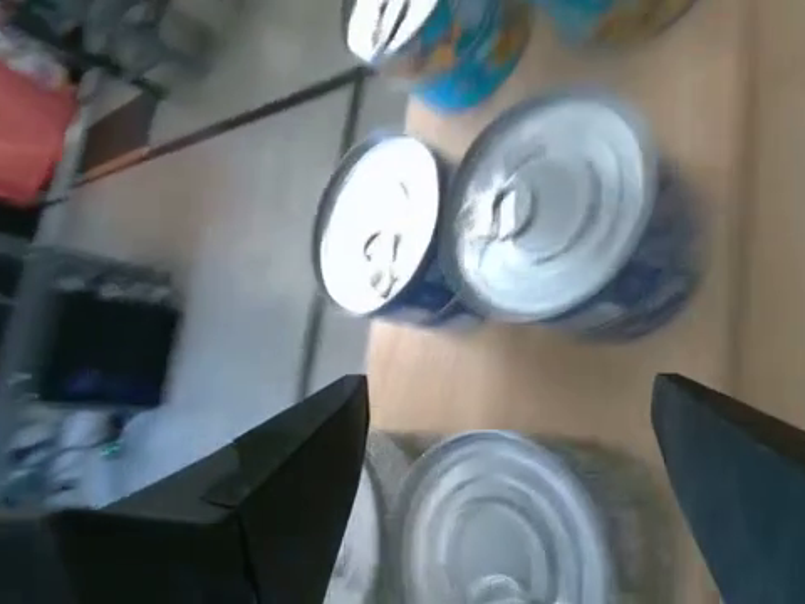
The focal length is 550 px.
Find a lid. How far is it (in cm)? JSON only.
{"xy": [503, 542], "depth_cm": 16.9}
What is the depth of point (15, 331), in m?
2.12
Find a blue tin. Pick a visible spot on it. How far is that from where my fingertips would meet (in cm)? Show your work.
Where the fingertips would meet: at (518, 402), depth ≈ 11.0 cm
Blue tin: at (448, 44), depth ≈ 25.9 cm
Ahead = object depth - fingertip depth = 25.9 - 11.0 = 14.9 cm
Right of the fingertips ≈ -1.9 cm
Down from the fingertips ≈ -14.5 cm
Straight-line distance = √(ahead² + right² + down²) = √(14.9² + (-1.9)² + (-14.5)²) = 20.9 cm
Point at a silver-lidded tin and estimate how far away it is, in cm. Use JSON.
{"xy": [381, 275], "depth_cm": 22.9}
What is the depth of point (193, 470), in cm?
6.5
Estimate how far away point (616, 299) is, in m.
0.17
